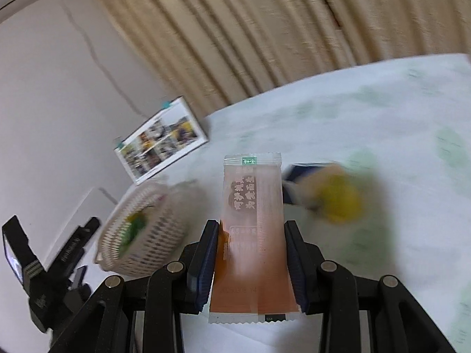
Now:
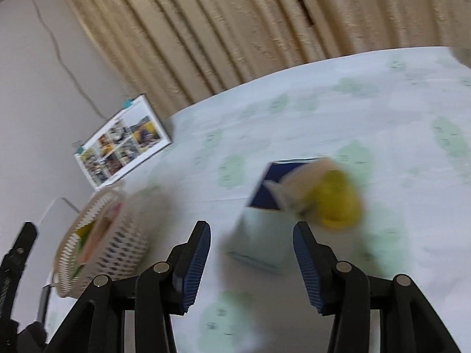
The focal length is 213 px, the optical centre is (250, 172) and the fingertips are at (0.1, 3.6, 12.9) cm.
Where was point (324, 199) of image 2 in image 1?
[330, 198]
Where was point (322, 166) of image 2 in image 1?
[331, 171]
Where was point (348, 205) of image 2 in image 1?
[351, 204]
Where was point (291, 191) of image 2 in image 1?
[304, 191]
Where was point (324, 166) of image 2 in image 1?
[332, 171]
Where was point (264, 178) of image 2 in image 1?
[286, 179]
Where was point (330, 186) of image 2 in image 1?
[336, 188]
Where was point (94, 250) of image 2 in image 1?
[137, 234]
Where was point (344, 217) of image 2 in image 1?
[348, 214]
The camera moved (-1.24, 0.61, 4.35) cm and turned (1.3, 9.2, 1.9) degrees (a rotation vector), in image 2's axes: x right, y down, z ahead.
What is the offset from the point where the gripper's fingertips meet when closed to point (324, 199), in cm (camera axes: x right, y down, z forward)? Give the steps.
Same point in image 1: (330, 198)
Lens distortion: small
With the camera's turn undone = (330, 198) rotated by (-1.3, -9.2, -1.9) degrees = (294, 200)
Parallax in x = 294 - 324 = -30 px
Pixels from centre = 294 - 250 = 44 px
Depth = (focal length * move right - pixels from centre * move ahead) / parallax = (213 * (-1.24) - 44 * 4.35) / (-30) = (-264.12 - 191.4) / (-30) = -455.52 / (-30) = 15.2 cm
Right of the camera: about 5.5 cm
Down from the camera: about 2.0 cm
From the fingertips = (right, down, depth) - fingertips = (5.5, 2.0, 15.2) - (0.1, 3.6, 12.9) = (5.4, -1.6, 2.3) cm
Between the fingers? no
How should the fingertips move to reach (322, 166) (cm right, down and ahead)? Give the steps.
Same point in image 1: (331, 171)
Lens distortion: small
With the camera's turn undone = (331, 171) rotated by (-1.3, -9.2, -1.9) degrees = (294, 174)
Parallax in x = 294 - 322 = -28 px
Pixels from centre = 294 - 250 = 44 px
Depth = (focal length * move right - pixels from centre * move ahead) / parallax = (213 * (-1.24) - 44 * 4.35) / (-28) = (-264.12 - 191.4) / (-28) = -455.52 / (-28) = 16.3 cm
Right of the camera: about 5.7 cm
Down from the camera: about -0.5 cm
From the fingertips = (right, down, depth) - fingertips = (5.7, -0.5, 16.3) - (0.1, 3.6, 12.9) = (5.6, -4.1, 3.4) cm
Between the fingers? no
